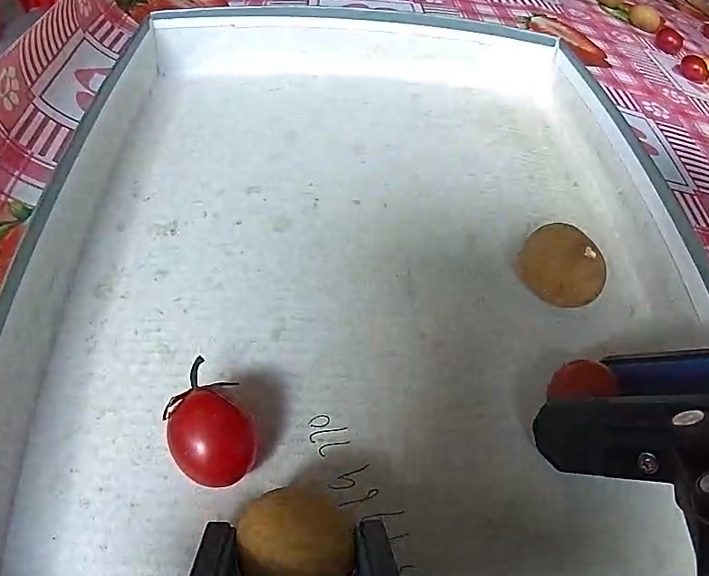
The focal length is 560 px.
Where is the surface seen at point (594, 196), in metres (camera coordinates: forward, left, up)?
(0.224, -0.103, 0.042)

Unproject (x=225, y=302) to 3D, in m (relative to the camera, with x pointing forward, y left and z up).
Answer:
(0.167, 0.039, -0.004)

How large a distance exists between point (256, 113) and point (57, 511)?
18.3 cm

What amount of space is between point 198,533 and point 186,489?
0.012 metres

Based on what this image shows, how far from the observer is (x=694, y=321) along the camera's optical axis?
0.158 meters

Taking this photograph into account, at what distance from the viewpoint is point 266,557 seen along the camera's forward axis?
9.8 cm

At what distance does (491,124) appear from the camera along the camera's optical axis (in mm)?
250

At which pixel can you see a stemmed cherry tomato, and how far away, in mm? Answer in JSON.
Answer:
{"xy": [211, 439], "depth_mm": 118}

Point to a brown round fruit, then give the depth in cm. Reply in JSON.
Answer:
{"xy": [295, 561], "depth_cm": 9.7}

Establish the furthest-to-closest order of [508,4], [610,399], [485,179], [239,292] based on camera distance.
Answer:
[508,4]
[485,179]
[239,292]
[610,399]

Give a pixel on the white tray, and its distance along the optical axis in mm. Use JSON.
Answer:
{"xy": [37, 283], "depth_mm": 145}

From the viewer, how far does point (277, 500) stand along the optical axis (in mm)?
107

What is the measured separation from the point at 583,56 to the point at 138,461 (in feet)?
1.161

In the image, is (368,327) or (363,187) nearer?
(368,327)

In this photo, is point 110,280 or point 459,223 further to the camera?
point 459,223

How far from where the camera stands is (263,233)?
0.188 meters

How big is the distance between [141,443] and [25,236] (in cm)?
6.9

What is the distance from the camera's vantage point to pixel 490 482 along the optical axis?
0.136 metres

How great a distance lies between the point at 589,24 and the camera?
38.5 centimetres

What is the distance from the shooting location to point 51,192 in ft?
0.508
